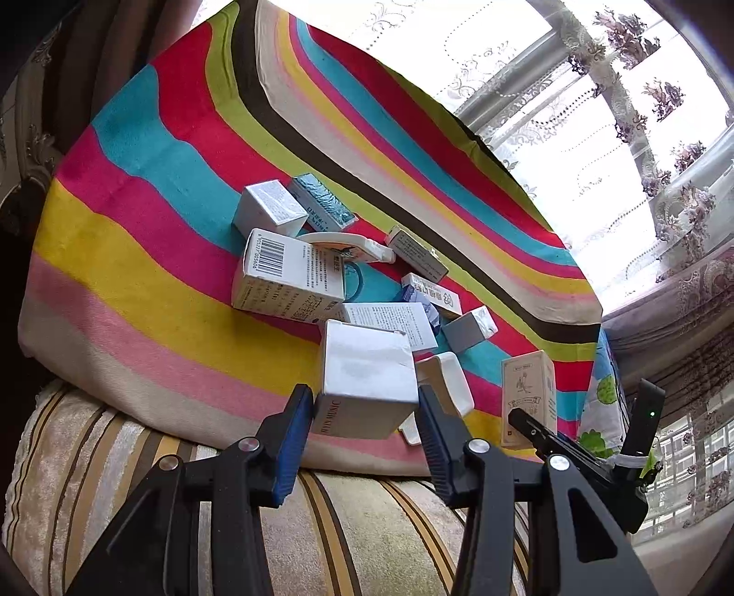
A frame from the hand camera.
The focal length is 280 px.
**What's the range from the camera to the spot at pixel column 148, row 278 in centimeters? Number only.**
13.6

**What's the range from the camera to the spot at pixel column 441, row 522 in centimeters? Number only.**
14.4

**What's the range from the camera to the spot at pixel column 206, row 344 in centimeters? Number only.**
15.4

